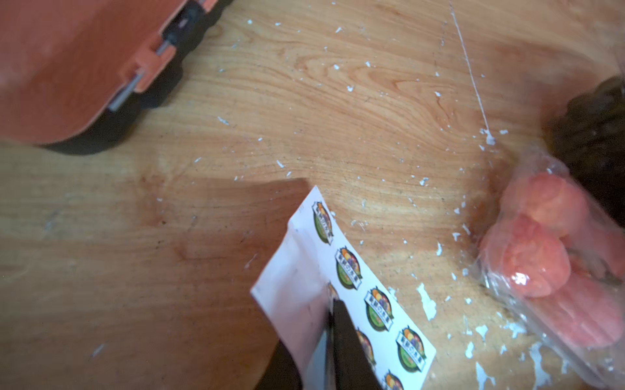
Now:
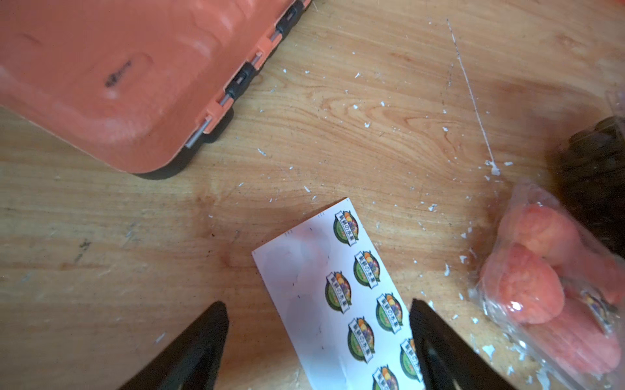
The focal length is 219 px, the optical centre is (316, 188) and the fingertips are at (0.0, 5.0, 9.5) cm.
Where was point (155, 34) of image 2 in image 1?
out of view
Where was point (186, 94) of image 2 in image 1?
[92, 30]
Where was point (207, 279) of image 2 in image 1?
[157, 275]
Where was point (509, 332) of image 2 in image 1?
[509, 307]
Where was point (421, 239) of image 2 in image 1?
[412, 217]
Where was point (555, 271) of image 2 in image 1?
[562, 241]
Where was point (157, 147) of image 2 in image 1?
[55, 105]
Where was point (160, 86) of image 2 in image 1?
[41, 12]
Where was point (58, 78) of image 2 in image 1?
out of view
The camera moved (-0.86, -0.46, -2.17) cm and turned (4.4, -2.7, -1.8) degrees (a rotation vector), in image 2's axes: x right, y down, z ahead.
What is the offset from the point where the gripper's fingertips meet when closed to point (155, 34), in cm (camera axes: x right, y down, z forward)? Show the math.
In image 1: out of view, so can't triangulate
Estimated depth ≈ 9.6 cm
Right of the camera ≈ -7.1 cm
Down from the camera ≈ -6.3 cm
From the fingertips = (right, down, depth) − fingertips = (-7.1, -6.3, 9.6) − (0.0, 5.0, 9.5) = (-7.1, -11.3, 0.1) cm
Between the fingers? no
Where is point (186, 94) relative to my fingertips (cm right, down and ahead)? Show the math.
In image 1: (92, 30)
Lens distortion: small
With the camera's turn undone = (92, 30) rotated by (-4.4, 2.7, 1.8) degrees = (127, 54)
Disparity in x = 127 − 186 = -59 px
Pixels from centre = 127 − 316 = -189 px
Depth = (focal length × move right − pixels from centre × move ahead) ÷ disparity = (219 × (-0.86) − (-189) × (-2.17)) ÷ (-59) = (-188.34 − 410.13) ÷ (-59) = -598.47 ÷ (-59) = 10.1 cm
Right of the camera ≈ -6.0 cm
Down from the camera ≈ -4.1 cm
From the fingertips = (right, down, depth) − fingertips = (-6.0, -4.1, 10.1) − (0.0, 5.0, 9.5) = (-6.0, -9.1, 0.6) cm
Between the fingers? no
